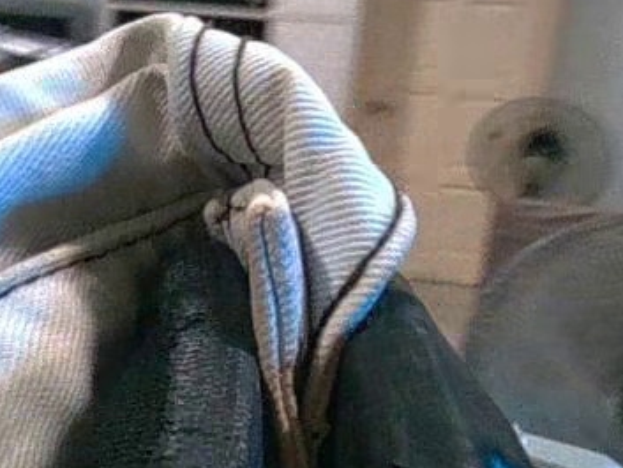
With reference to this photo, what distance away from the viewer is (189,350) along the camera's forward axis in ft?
0.215

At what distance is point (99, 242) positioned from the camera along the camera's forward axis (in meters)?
0.088

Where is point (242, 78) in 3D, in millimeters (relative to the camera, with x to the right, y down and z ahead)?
(-8, -19, 85)

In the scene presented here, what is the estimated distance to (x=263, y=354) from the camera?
0.069 meters

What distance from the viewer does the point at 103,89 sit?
102 millimetres

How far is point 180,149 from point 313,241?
28mm

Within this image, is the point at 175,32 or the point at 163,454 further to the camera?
the point at 175,32

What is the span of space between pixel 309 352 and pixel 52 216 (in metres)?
0.039

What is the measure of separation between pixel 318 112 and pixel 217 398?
34 millimetres

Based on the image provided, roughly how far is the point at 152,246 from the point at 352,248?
0.097ft

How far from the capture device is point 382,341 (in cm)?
6.8

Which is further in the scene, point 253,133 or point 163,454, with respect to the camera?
point 253,133

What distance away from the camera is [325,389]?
7.0cm

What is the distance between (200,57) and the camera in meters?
0.088

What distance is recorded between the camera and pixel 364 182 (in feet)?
0.246

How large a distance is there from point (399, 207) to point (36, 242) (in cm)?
4.5

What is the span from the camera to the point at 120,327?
83 millimetres

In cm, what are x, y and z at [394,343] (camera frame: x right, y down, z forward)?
(0.7, 1.0, 6.7)

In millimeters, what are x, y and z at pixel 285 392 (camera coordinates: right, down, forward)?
(-3, 15, 69)
